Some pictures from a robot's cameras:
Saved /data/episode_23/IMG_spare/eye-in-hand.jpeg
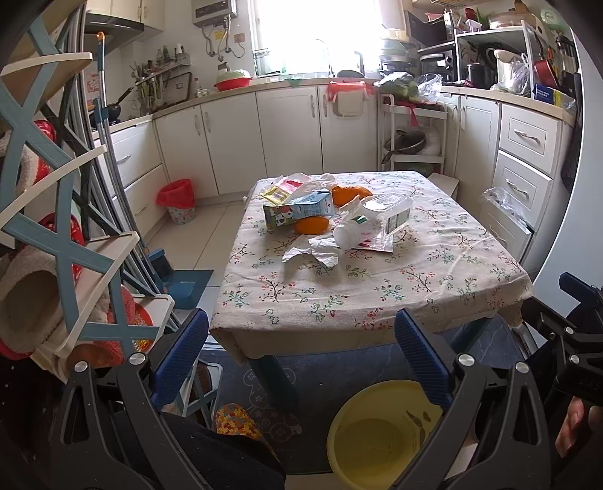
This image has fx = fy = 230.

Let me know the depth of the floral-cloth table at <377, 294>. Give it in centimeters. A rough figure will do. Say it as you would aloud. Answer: twenty-eight centimetres
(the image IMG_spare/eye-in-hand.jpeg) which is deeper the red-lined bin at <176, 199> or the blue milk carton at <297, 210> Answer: the red-lined bin
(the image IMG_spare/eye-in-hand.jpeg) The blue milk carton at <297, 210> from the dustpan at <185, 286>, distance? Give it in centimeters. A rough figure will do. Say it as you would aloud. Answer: seventy centimetres
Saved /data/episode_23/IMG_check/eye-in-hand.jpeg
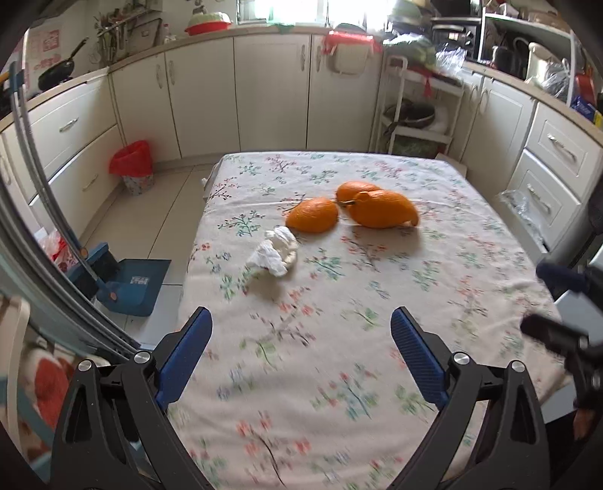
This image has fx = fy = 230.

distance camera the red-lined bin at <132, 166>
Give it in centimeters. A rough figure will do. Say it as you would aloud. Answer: ninety-two centimetres
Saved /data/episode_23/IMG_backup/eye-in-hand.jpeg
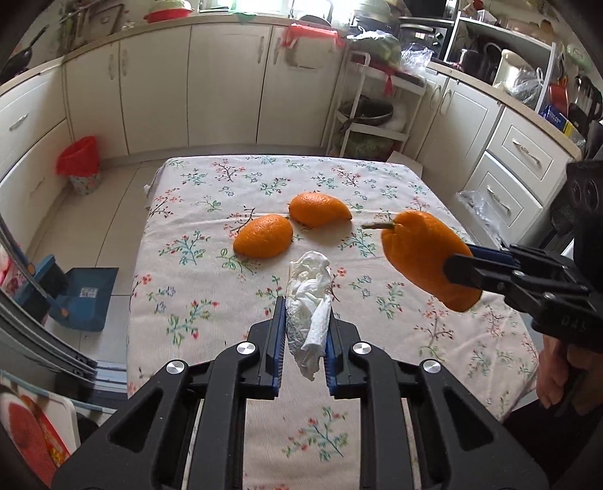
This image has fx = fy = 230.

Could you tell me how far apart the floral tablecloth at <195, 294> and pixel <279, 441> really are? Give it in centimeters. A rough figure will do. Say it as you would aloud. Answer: fourteen centimetres
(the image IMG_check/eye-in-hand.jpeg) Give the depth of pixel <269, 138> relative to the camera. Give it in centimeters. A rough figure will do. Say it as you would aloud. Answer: one hundred seventeen centimetres
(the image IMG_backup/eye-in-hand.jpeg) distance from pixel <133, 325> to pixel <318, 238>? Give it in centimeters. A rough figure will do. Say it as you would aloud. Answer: twenty-two centimetres
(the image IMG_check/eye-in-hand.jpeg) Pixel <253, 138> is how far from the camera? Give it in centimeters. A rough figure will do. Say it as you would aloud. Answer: one hundred sixteen centimetres
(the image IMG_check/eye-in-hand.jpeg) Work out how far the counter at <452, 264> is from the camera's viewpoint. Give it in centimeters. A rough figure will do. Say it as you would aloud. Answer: twenty-four centimetres
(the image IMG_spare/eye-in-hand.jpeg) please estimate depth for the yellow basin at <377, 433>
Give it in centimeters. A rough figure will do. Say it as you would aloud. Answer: thirty-six centimetres
